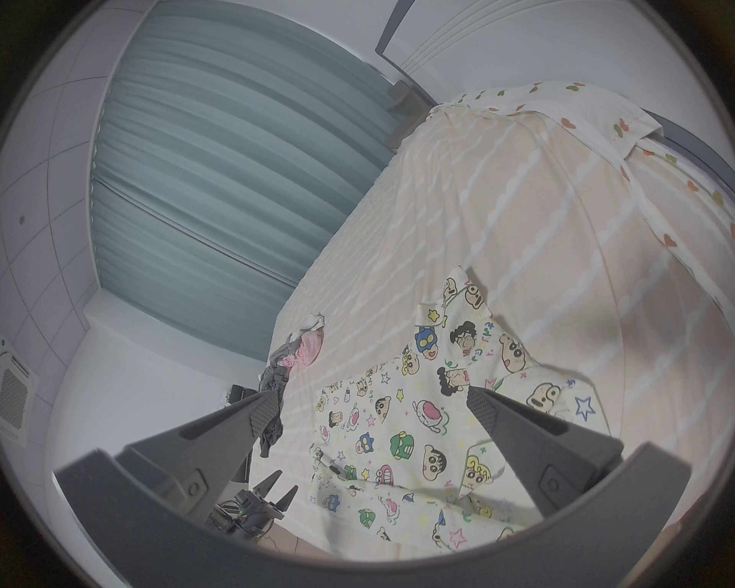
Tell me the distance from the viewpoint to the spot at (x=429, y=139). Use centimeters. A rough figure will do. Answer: Approximately 47 cm.
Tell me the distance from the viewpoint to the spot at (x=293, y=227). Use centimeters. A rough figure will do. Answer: Approximately 144 cm.
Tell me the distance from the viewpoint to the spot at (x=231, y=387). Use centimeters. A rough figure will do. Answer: Approximately 214 cm.
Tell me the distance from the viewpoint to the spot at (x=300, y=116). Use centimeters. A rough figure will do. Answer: Approximately 94 cm.
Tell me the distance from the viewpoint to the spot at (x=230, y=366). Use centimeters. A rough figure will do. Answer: Approximately 224 cm.
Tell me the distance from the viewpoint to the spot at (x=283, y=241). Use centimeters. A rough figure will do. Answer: Approximately 150 cm.
